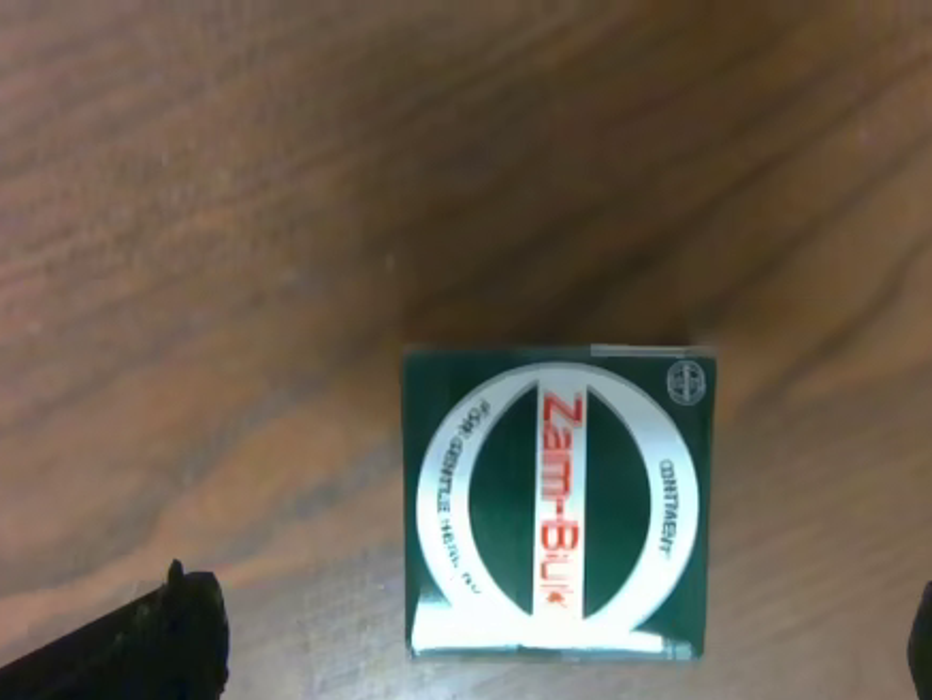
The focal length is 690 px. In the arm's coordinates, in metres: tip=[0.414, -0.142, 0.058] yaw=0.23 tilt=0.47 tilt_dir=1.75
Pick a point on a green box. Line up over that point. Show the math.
Green box: at (557, 502)
Spot straight below the gripper: (562, 566)
Gap right in the picture: about -0.001 m
Gap up in the picture: about 0.013 m
Picture right, in the arm's axes = (cos(yaw), sin(yaw)) = (cos(0.23), sin(0.23)) = (0.974, 0.228)
Picture up, in the arm's axes = (-sin(yaw), cos(yaw)) = (-0.228, 0.974)
Move = gap right * picture right + gap up * picture up = -0.001 * (0.974, 0.228) + 0.013 * (-0.228, 0.974) = (-0.004, 0.012) m
Goal = tip + move = (0.414, -0.142) + (-0.004, 0.012) = (0.410, -0.130) m
Distance to move = sqrt((-0.004)^2 + 0.012^2) = 0.013 m
Lined up before moving (within 0.02 m)? 0.013 < 0.02, so yes
